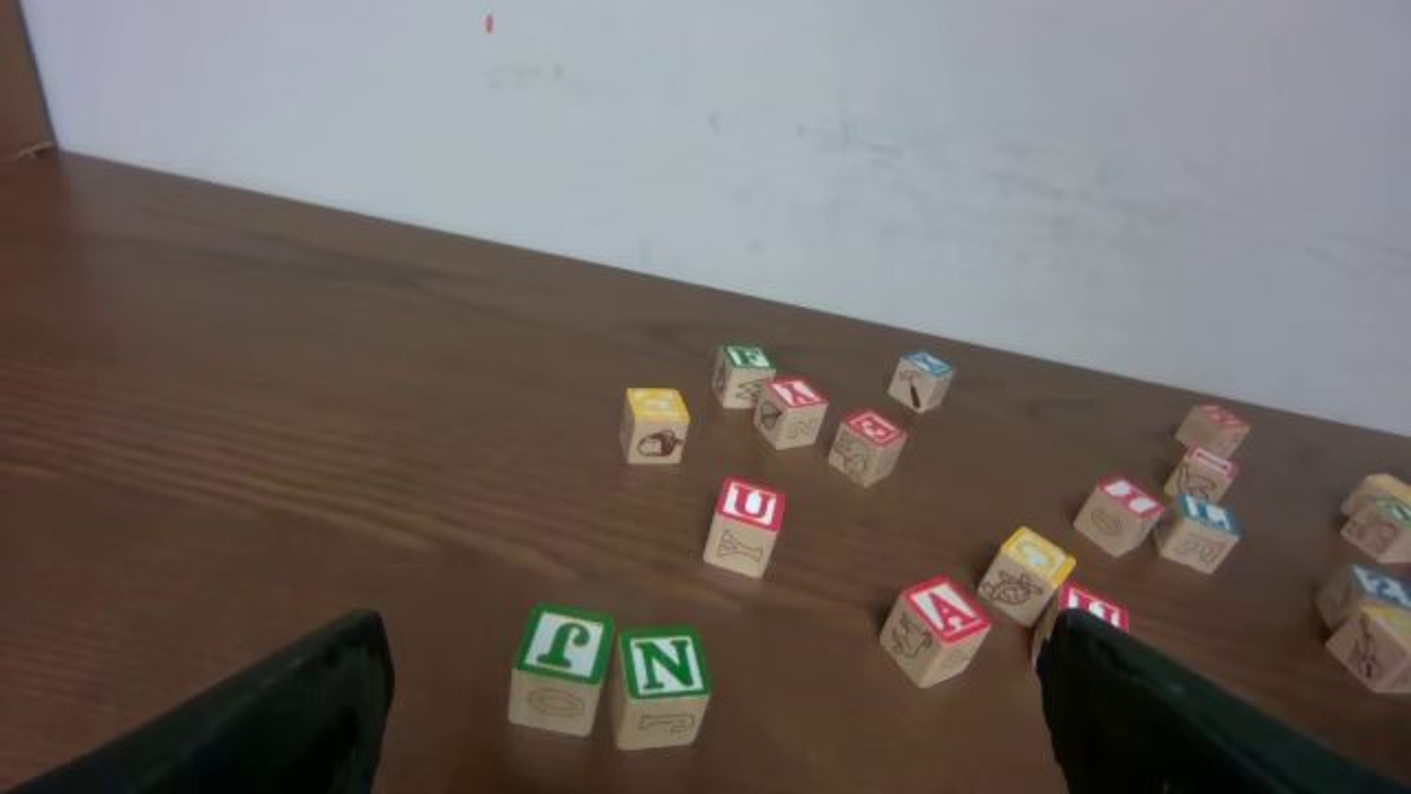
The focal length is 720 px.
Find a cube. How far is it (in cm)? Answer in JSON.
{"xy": [938, 625], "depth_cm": 29.0}
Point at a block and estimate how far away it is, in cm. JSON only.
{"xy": [565, 649], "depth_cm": 24.7}
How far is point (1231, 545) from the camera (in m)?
0.40
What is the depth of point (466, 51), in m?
0.52
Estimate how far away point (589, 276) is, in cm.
57.7
